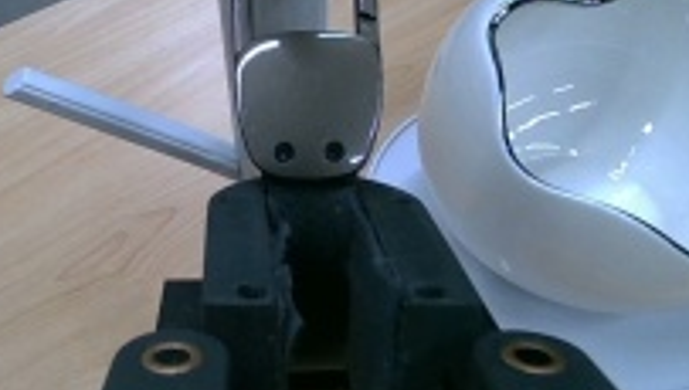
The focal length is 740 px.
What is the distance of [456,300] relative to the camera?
82 mm

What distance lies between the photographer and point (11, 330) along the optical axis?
0.28 meters

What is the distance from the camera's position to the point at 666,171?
12.42 inches

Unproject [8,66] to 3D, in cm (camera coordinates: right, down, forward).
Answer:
(-19.0, -7.3, 39.5)

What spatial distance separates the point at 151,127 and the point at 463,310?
3.60 inches

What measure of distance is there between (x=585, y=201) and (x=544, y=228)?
0.056 ft

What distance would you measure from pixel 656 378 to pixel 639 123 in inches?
4.12

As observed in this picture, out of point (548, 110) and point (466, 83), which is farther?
point (548, 110)

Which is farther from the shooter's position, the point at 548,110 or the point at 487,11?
the point at 548,110

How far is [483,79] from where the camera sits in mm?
244

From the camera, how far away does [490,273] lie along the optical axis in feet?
0.98

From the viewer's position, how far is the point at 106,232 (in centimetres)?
31.9

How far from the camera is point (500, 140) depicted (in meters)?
0.24

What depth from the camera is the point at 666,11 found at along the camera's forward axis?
30.3 centimetres

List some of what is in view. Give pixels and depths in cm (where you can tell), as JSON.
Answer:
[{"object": "shiny metal clip", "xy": [303, 106]}, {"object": "bowl", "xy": [629, 133], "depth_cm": 32.3}]

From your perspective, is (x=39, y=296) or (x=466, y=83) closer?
(x=466, y=83)

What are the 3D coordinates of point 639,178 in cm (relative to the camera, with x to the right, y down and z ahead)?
(11.8, -0.7, 32.0)

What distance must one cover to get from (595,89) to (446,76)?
0.09 meters
